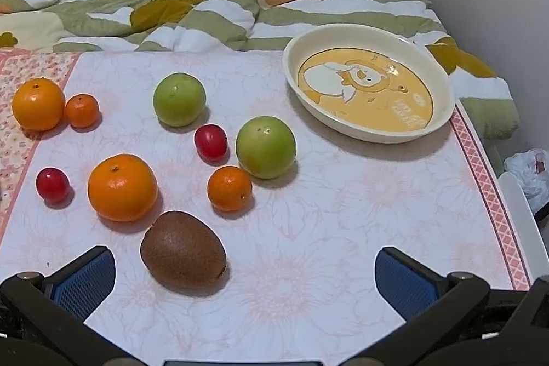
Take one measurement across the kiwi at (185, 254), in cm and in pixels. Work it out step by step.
True size ≈ 5.6 cm
Endpoints: (161, 285), (208, 227)
Size in the image = sqrt((208 - 161)^2 + (285 - 227)^2) = 75 px
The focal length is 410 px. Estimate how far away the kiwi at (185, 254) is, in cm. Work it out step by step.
Depth = focal length * true size / size in the image = 410 * 5.6 / 75 = 30.6 cm
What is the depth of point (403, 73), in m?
0.48
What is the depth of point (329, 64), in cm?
48.3
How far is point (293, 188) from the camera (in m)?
0.37
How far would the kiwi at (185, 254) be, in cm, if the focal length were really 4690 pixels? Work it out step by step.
Depth = focal length * true size / size in the image = 4690 * 5.6 / 75 = 350.2 cm
